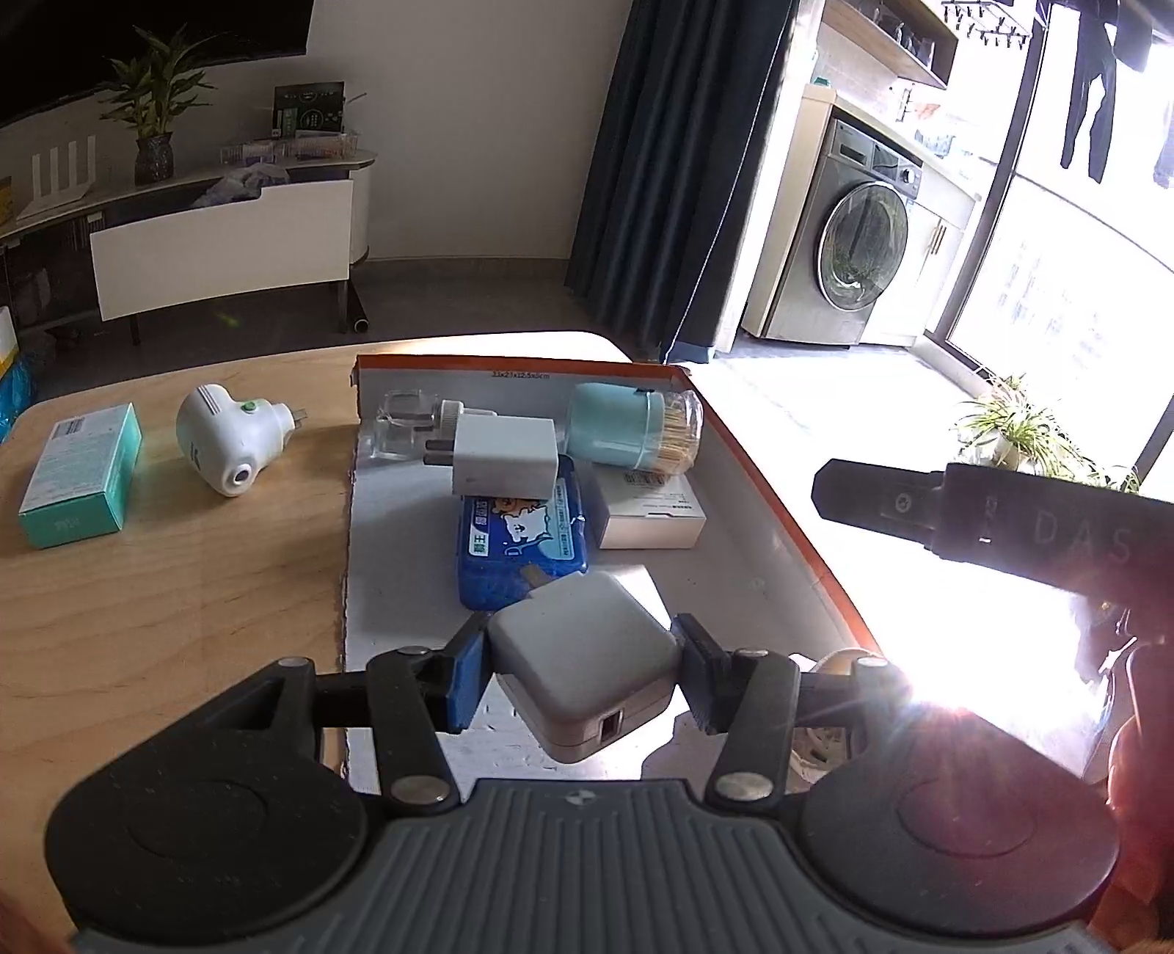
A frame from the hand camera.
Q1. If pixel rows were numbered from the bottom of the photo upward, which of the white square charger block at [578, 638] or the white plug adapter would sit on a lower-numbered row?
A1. the white square charger block

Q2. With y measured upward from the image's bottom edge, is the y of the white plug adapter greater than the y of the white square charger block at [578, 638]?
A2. yes

